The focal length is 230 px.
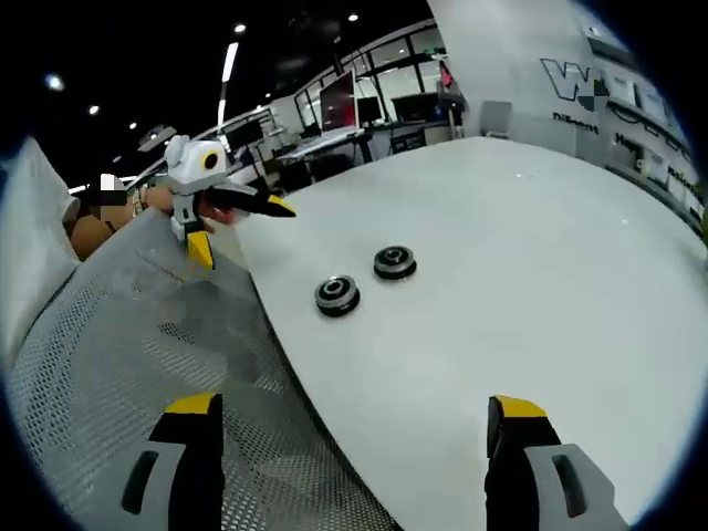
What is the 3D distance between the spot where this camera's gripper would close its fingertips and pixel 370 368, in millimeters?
43

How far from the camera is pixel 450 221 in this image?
0.302 metres

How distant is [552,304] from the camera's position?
157 mm

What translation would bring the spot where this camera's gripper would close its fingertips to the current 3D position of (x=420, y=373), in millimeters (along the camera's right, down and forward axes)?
(42, 2, 29)

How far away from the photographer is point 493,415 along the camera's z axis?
57mm

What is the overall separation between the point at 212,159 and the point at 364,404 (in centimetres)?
31.6

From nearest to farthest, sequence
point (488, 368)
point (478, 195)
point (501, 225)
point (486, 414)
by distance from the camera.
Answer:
point (486, 414) → point (488, 368) → point (501, 225) → point (478, 195)

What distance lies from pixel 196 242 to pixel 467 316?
11.45 inches

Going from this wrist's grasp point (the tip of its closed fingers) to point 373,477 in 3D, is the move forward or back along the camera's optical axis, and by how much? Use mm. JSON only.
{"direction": "back", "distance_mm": 20}

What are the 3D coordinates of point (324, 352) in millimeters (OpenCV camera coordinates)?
(-26, 57, 189)

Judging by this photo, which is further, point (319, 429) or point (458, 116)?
point (458, 116)

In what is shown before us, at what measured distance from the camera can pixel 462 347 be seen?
0.523 ft

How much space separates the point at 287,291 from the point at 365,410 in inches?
6.77

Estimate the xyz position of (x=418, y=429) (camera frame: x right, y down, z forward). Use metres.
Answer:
(0.039, 0.092, 0.123)

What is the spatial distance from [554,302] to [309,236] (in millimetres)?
347

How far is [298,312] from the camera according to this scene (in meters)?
0.235

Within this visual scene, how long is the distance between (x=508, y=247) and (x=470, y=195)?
17.2 cm

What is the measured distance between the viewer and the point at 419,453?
11.1 cm

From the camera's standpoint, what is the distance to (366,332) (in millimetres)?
195

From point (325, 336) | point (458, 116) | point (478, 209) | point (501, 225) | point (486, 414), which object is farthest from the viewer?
point (458, 116)

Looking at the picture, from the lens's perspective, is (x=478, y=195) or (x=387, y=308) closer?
(x=387, y=308)

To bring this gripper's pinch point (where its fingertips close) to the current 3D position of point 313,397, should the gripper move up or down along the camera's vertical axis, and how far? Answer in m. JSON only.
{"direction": "down", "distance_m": 0.024}

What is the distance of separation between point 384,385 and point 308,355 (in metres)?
0.072

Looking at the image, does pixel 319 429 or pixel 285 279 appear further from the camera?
pixel 285 279

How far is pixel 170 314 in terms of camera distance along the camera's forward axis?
0.163 meters

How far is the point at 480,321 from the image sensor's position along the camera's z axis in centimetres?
17.2

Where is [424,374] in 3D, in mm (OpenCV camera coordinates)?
(48, 64, 153)
